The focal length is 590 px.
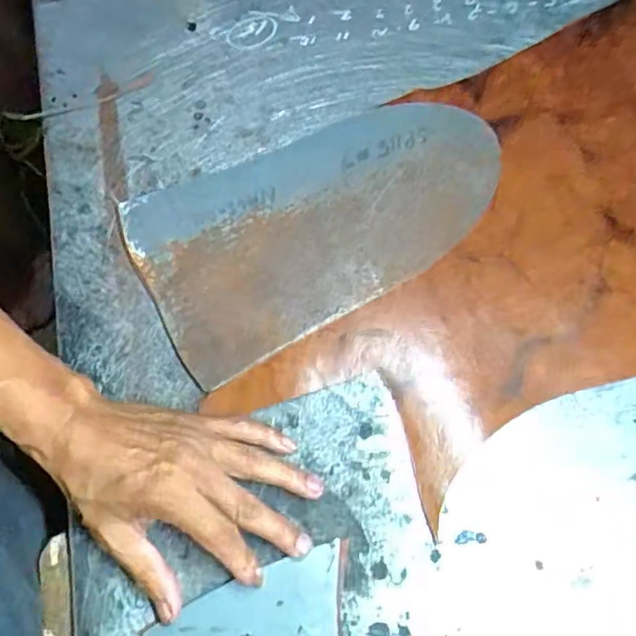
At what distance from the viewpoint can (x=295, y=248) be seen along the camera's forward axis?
17.48 inches

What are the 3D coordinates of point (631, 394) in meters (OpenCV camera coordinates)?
(0.214, 0.052, 0.401)

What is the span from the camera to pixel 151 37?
0.524m

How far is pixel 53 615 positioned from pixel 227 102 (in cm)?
39.8

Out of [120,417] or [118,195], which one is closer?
[120,417]

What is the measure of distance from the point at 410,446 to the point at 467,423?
4.2 centimetres

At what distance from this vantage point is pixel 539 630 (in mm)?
351

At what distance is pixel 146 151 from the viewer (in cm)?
47.9

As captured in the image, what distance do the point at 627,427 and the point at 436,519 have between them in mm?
144

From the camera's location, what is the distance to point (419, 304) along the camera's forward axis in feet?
1.387

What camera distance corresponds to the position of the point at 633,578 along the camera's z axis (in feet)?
1.183

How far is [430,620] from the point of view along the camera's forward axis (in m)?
0.354

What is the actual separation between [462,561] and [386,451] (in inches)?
3.18

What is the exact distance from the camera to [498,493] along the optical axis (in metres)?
0.380

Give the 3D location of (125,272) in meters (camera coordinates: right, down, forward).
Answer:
(-0.144, -0.034, 0.440)

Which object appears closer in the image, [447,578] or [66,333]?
[447,578]

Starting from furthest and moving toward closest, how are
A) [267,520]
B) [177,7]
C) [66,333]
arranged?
[177,7] → [66,333] → [267,520]

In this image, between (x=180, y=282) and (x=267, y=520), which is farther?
(x=180, y=282)

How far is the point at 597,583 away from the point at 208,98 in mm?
459

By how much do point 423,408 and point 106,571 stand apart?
22.7 centimetres

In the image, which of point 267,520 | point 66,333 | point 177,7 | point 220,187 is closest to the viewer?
point 267,520

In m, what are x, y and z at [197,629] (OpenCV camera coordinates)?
(-0.072, 0.186, 0.350)

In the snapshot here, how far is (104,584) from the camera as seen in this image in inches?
14.20
